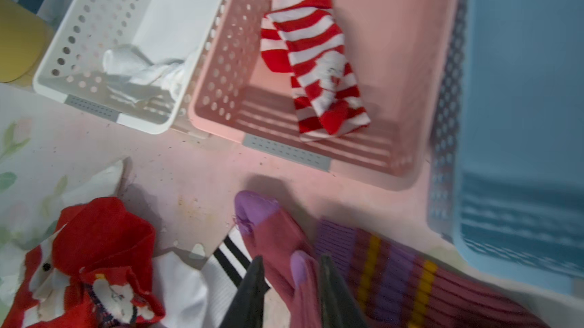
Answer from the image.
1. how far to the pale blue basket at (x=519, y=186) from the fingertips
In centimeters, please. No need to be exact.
Close to 27 cm.
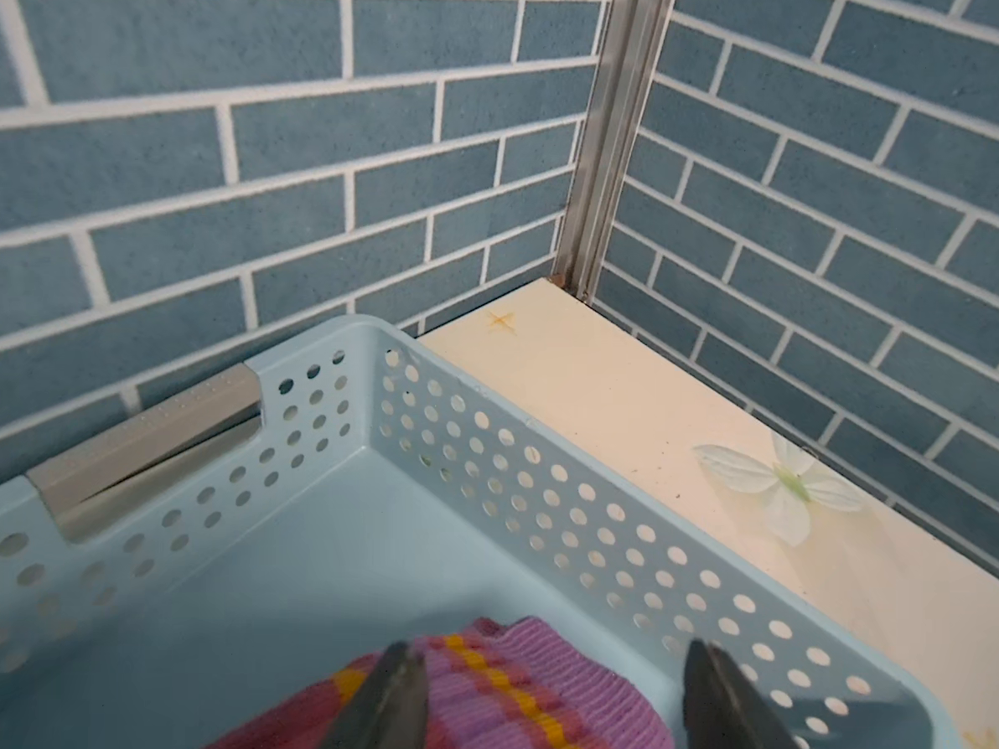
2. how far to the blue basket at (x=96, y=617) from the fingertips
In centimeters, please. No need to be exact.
Close to 23 cm.
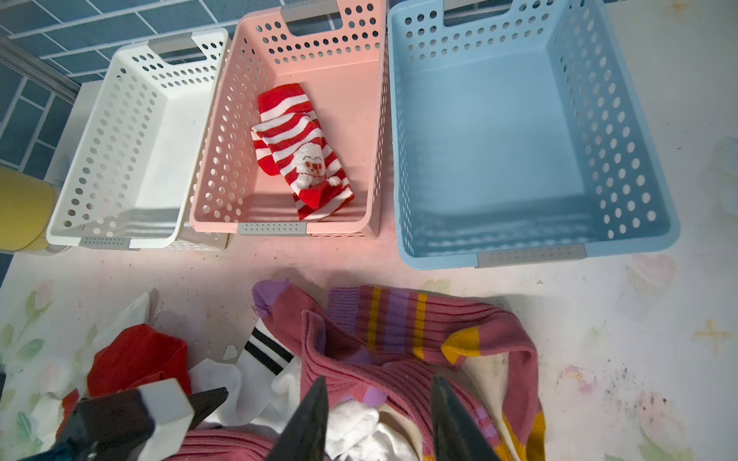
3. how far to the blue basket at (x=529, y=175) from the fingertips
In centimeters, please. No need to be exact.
Close to 31 cm.
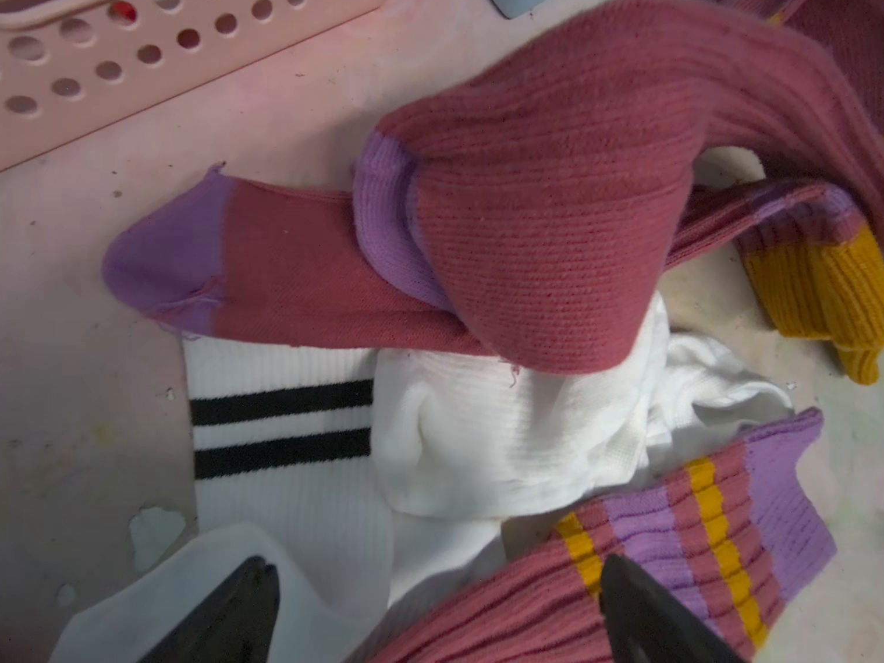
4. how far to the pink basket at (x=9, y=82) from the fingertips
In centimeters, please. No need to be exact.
Close to 18 cm.
